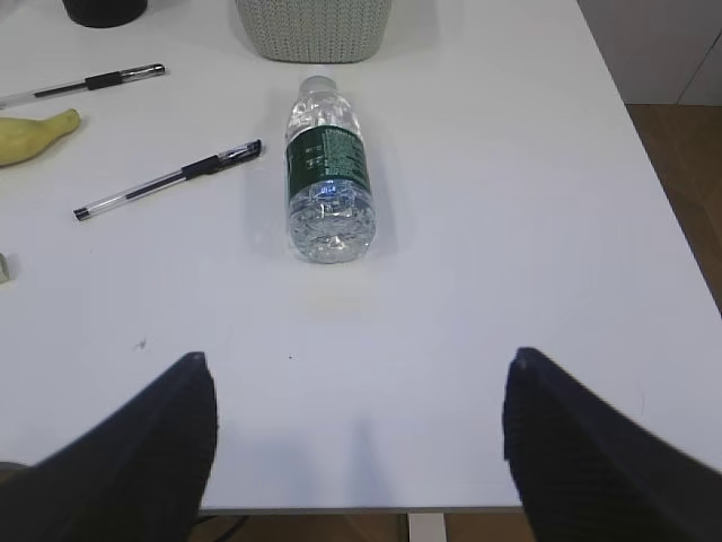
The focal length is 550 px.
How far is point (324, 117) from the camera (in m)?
0.407
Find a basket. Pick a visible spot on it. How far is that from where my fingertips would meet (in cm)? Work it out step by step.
Where the fingertips would meet: pixel (357, 365), depth: about 12.1 cm
Basket: pixel (291, 31), depth: about 49.6 cm
Forward = object depth - fingertip depth = 49.6 - 12.1 = 37.5 cm
Right of the fingertips: about -6.2 cm
Down from the fingertips: about -22.0 cm
Total distance = sqrt(forward^2 + right^2 + down^2) = sqrt(37.5^2 + (-6.2)^2 + (-22.0)^2) = 43.9 cm
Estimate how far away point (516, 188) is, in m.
0.443
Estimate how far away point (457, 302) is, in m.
0.378
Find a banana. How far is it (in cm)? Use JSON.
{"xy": [26, 138], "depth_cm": 42.8}
